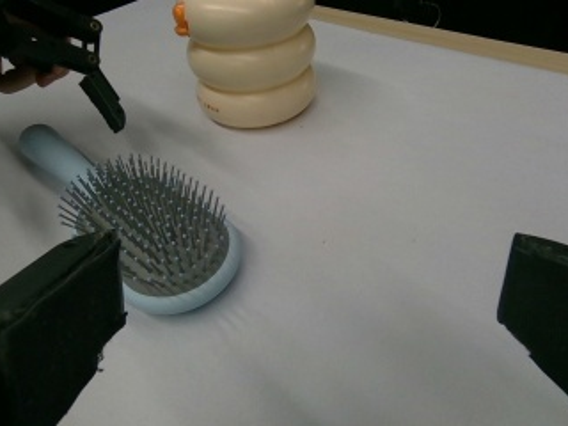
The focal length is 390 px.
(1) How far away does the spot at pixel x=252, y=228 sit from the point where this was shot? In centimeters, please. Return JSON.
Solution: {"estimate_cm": 23.9}
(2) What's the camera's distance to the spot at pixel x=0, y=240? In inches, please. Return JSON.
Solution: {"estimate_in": 9.8}
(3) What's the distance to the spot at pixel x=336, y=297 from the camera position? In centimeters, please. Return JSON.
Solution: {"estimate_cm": 19.9}
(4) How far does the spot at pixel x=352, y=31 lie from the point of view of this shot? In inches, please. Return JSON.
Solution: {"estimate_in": 17.6}
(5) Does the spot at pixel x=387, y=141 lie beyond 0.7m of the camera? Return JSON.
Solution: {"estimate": false}
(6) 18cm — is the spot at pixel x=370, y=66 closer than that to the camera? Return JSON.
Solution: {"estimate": false}
